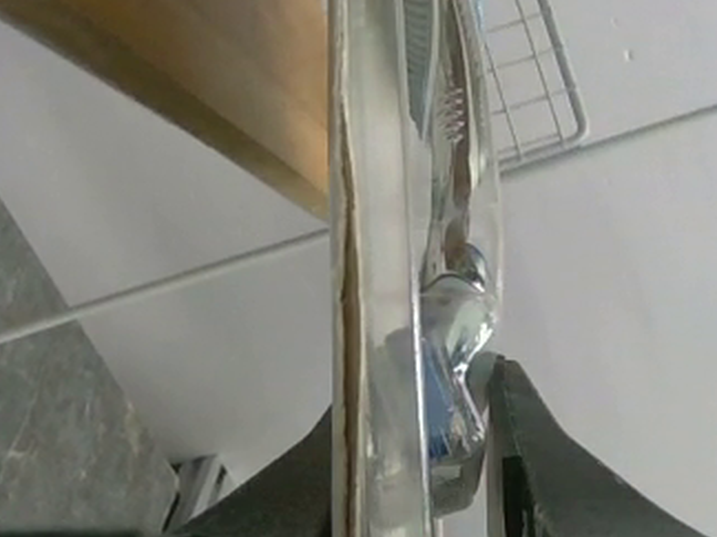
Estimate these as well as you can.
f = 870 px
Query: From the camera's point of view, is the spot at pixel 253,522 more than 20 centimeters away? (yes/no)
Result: no
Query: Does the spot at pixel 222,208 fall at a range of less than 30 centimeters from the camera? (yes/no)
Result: no
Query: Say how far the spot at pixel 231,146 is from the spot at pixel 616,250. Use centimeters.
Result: 41.3
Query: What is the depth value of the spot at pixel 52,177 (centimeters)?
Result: 54.8
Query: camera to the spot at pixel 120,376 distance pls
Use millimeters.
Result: 587
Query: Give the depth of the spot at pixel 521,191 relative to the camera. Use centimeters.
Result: 53.3
